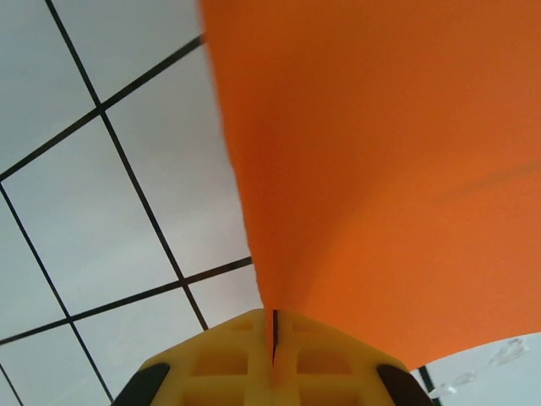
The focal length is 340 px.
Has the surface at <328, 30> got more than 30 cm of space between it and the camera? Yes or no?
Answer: No
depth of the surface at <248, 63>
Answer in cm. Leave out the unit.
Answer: 13.3
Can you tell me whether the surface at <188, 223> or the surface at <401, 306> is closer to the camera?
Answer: surface at <401, 306>
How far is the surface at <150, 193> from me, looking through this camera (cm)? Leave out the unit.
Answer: 17.4
